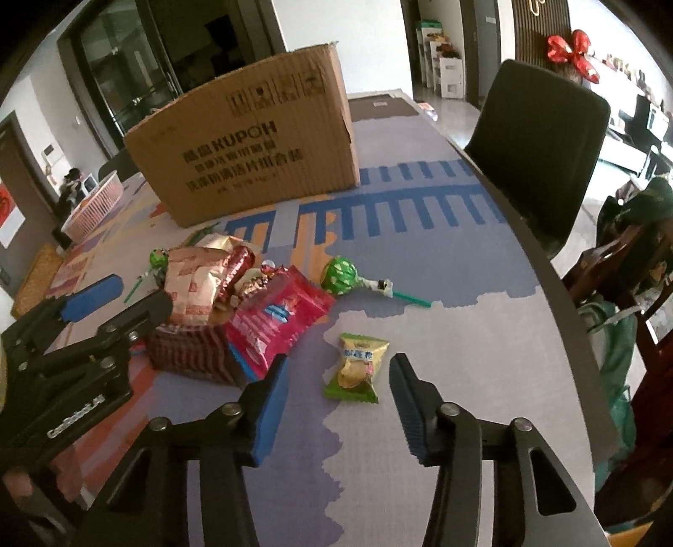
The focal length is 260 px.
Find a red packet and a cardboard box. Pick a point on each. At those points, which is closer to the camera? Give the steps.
Red packet: at (269, 319), depth: about 14.4 cm
Cardboard box: at (265, 134), depth: about 19.1 cm
Comparison: 14.4 < 19.1
Answer: red packet
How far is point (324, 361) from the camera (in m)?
0.156
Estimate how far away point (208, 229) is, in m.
0.232
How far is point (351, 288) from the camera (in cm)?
17.2
